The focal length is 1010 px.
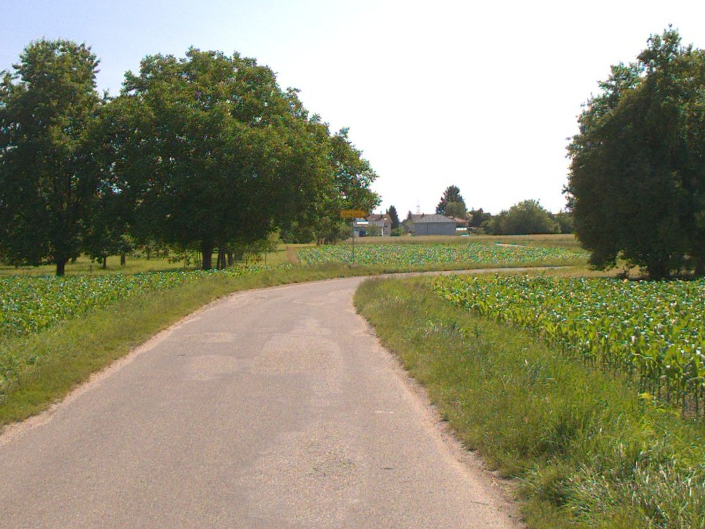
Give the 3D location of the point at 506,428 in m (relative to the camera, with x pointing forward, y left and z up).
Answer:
(7.41, -1.12, -1.13)

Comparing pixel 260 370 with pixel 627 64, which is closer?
pixel 260 370

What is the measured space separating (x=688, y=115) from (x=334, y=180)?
19.5 m

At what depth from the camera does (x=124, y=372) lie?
1230 centimetres

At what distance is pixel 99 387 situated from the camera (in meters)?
11.1

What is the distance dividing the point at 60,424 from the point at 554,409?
14.4 feet

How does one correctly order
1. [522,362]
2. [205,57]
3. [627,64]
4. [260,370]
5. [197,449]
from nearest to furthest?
[197,449]
[522,362]
[260,370]
[627,64]
[205,57]

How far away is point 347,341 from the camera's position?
15337mm

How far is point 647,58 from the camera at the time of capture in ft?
141

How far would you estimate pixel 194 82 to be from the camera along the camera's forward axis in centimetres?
6014

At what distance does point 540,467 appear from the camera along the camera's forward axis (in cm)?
662

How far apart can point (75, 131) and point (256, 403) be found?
51.5m

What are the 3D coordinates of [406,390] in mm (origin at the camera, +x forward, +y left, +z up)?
(10412, -554, -1228)

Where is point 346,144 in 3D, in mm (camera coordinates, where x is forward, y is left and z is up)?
(59818, 372, 6827)

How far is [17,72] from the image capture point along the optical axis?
59217 mm

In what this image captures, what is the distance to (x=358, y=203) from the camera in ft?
204

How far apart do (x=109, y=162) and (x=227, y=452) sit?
5111 cm

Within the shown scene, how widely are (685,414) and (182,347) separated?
8.44 meters

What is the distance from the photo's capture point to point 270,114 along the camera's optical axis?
56.9m

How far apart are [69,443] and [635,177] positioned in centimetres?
3742

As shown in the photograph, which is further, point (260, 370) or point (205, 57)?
point (205, 57)

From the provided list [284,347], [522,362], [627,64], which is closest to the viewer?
[522,362]

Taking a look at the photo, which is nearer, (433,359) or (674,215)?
(433,359)
